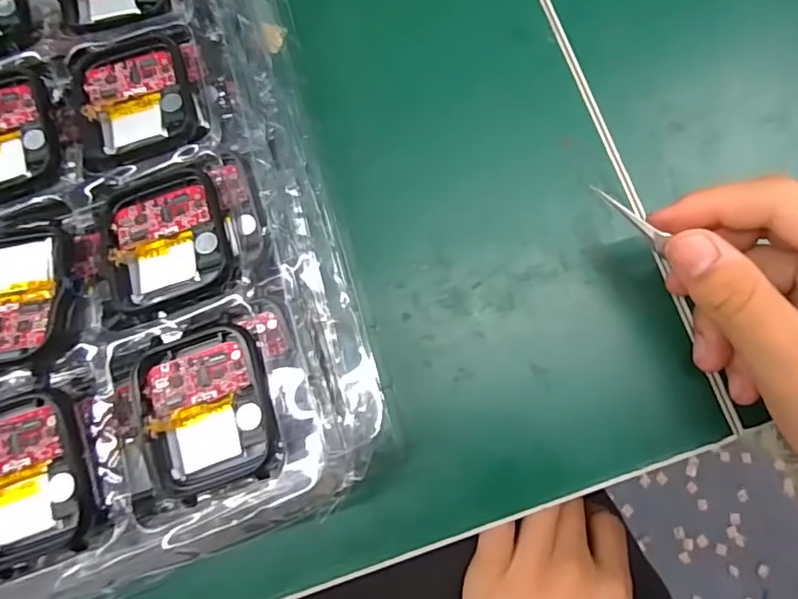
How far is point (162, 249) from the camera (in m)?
0.169
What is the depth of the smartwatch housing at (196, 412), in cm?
15.7
